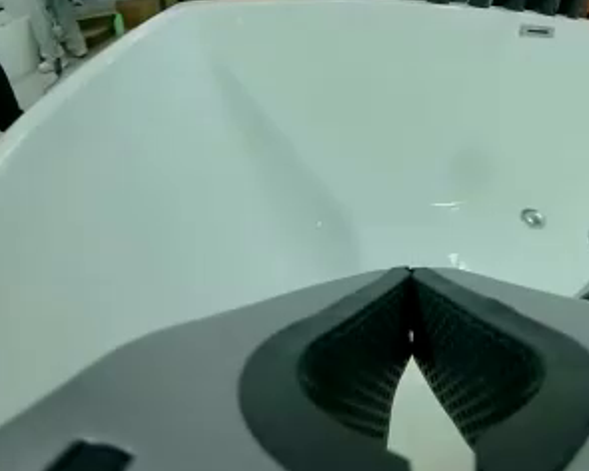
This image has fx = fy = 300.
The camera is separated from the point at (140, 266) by 253 mm.
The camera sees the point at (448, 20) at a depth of 402 mm.
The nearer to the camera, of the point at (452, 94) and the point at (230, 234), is the point at (230, 234).
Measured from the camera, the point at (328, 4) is 405 mm away.
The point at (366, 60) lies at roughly 462 mm from the camera.
